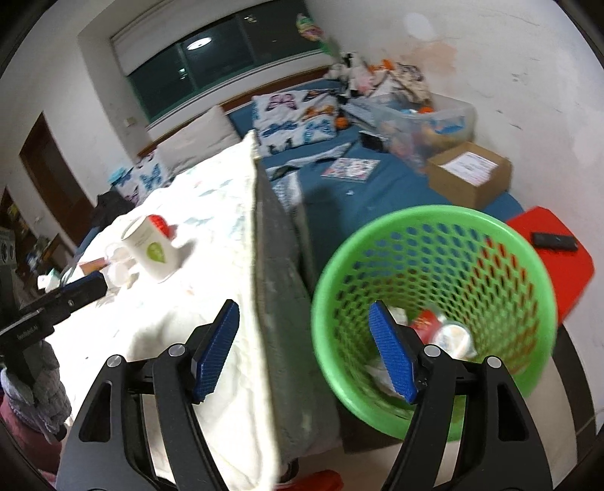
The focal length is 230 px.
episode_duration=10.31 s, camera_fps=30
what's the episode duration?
10.31 s
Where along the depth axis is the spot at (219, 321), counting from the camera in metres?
0.095 metres.
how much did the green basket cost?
Can't tell the price of the basket from a photo.
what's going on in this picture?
A wide-angle view of a room with black grippers with blue tips in front of a white-covered table and a green basket, with a blue-covered seat or bed holding pillows and clutter behind.
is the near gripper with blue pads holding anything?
No, its jaws look empty.
